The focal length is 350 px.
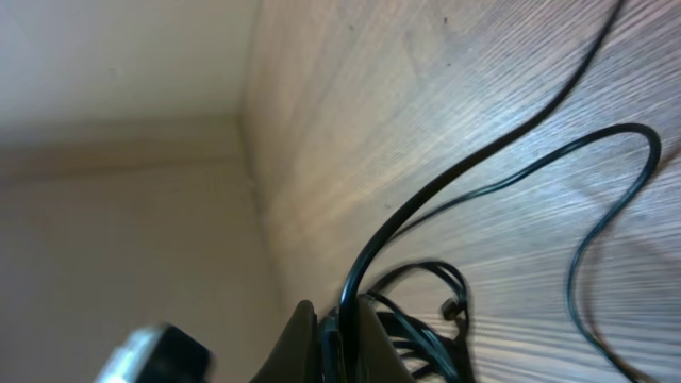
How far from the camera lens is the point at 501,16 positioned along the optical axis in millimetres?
197

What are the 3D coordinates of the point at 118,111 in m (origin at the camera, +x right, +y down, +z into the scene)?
(-0.460, -0.168, 0.721)

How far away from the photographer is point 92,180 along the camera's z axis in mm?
724

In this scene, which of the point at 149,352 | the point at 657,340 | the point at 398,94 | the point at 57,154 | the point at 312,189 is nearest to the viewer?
the point at 657,340

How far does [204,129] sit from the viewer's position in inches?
32.57

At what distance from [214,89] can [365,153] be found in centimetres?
52.2

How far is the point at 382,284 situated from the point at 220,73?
1.828ft

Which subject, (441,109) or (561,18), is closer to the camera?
(561,18)

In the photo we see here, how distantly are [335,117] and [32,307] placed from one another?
2.234 feet

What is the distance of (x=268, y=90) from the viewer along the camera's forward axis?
60.6 centimetres

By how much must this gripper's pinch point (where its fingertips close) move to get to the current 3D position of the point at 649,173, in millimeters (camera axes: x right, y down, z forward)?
(135, -42, 53)

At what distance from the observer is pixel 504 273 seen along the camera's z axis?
222 millimetres

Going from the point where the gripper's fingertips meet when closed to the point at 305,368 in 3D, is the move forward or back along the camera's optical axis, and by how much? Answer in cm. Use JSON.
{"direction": "back", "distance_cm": 3.4}

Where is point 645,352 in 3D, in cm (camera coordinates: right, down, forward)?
(14.3, 7.5, 15.9)

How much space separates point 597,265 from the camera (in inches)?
6.74

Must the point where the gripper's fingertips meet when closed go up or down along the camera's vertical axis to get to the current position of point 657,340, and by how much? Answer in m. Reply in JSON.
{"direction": "down", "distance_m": 0.033}

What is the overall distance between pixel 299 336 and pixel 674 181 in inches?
6.53

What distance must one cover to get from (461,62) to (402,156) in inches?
3.69

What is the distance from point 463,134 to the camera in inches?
9.26

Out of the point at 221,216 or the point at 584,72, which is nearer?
the point at 584,72

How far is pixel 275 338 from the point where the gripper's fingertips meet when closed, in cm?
73.2

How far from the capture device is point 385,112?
31.0 cm

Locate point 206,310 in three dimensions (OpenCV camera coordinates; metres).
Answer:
(-0.275, 0.252, 0.725)

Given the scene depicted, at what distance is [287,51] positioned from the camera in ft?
1.625

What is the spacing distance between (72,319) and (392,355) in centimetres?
80.4

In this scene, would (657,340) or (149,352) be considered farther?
(149,352)

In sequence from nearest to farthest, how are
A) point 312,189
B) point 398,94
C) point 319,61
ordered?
1. point 398,94
2. point 319,61
3. point 312,189
